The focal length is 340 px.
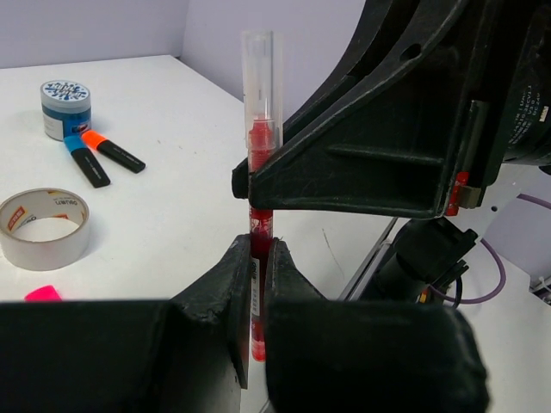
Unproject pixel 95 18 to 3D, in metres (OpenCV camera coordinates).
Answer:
(-0.366, -0.387, 0.678)

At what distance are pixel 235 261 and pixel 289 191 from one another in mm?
33

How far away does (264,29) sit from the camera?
756 mm

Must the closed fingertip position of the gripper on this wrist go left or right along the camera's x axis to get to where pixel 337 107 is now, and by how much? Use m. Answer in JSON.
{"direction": "right", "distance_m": 0.029}

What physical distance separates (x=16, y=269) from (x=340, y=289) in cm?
39.2

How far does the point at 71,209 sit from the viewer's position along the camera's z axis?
15.84 inches

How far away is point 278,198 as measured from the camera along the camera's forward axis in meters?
0.12

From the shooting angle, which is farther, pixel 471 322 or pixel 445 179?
pixel 471 322

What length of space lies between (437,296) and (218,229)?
36.0cm

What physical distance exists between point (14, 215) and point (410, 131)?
418 mm

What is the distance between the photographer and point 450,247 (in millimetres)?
396

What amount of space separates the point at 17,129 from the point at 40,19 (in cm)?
24.9

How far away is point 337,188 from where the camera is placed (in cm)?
13.2

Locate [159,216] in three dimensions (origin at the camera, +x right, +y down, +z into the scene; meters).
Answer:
(-0.161, 0.010, 0.470)

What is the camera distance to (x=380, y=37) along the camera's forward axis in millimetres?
146

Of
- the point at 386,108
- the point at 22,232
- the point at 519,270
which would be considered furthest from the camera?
the point at 519,270

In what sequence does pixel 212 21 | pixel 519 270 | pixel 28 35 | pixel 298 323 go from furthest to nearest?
pixel 212 21, pixel 519 270, pixel 28 35, pixel 298 323

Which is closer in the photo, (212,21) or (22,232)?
(22,232)

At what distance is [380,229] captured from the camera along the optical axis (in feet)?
2.06

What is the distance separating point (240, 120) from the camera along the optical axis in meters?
0.75

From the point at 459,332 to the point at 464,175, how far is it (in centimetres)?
12.8

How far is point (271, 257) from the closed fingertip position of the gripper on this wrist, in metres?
0.03

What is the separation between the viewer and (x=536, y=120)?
6.37 inches

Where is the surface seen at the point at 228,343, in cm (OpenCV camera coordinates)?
(-0.9, 2.6, 6.6)

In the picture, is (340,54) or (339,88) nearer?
(339,88)

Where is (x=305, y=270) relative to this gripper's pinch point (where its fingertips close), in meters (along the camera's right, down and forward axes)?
(0.049, 0.071, 0.339)

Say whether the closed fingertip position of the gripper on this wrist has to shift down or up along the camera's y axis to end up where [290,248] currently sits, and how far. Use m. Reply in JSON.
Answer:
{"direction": "down", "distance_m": 0.042}
